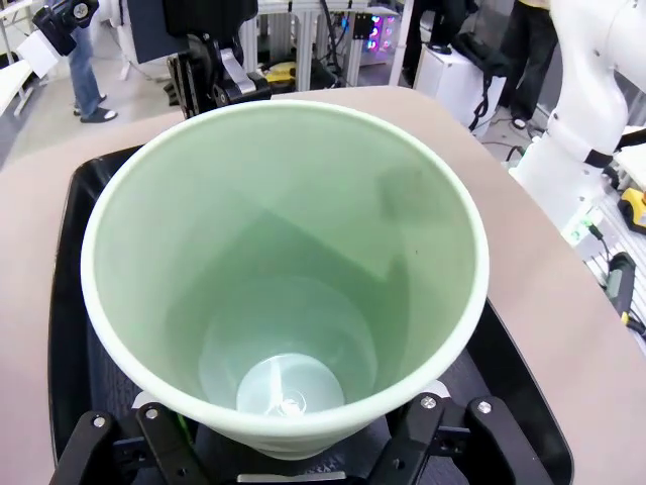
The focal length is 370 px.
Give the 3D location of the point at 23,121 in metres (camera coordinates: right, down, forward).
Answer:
(-2.210, -0.974, 2.012)

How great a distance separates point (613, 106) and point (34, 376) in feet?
2.199

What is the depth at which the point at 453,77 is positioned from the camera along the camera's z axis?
1670mm

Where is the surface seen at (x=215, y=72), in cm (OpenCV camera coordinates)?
(-6.0, -10.7, 19.7)

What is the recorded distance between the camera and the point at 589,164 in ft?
1.310

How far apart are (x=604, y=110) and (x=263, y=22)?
2180 mm

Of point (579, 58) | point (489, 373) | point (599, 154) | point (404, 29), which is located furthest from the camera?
point (404, 29)

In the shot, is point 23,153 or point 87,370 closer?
point 87,370

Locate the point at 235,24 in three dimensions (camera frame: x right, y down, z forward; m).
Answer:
(-0.045, -0.127, 0.176)

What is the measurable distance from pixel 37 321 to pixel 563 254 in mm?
467

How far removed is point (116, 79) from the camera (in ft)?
7.757

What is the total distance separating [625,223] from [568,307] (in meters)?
0.538

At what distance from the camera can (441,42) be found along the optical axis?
1.896m

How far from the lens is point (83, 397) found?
185mm

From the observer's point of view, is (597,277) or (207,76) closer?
(207,76)

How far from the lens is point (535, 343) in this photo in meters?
0.243

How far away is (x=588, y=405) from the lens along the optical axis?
8.17 inches

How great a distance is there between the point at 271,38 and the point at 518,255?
2.183 m

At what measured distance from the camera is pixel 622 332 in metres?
0.248

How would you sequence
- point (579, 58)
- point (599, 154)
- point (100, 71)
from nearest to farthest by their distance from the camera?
point (579, 58)
point (599, 154)
point (100, 71)

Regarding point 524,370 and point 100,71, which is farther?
point 100,71

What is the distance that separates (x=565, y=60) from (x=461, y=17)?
6.352ft

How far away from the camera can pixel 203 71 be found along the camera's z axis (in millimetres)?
206
